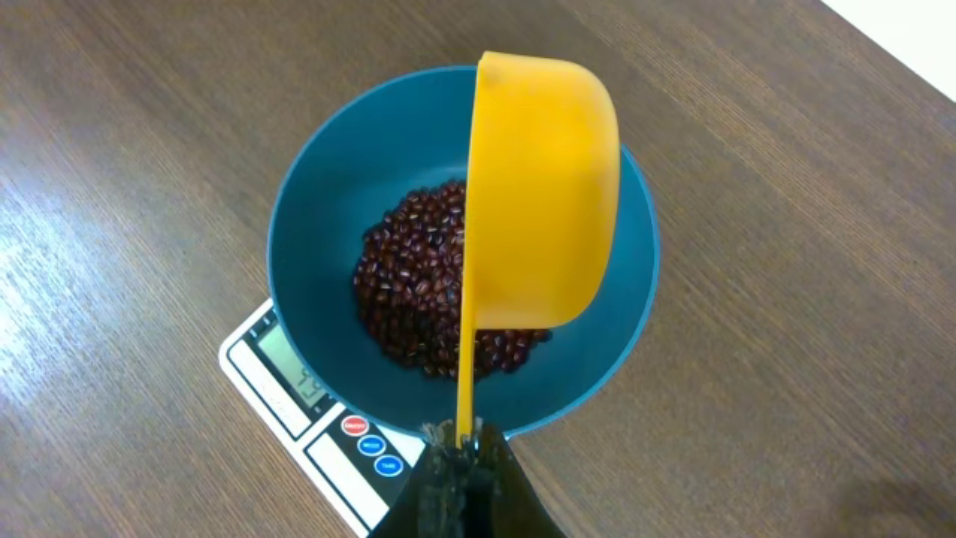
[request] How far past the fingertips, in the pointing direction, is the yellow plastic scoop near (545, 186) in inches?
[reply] Approx. 1.0 inches
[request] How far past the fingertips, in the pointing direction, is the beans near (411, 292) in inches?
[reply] Approx. 6.3 inches
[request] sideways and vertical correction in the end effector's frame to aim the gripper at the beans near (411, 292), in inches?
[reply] Left 1.4 inches, down 1.9 inches
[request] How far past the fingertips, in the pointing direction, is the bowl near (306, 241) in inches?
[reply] Approx. 5.6 inches
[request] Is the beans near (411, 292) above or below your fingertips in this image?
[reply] Above
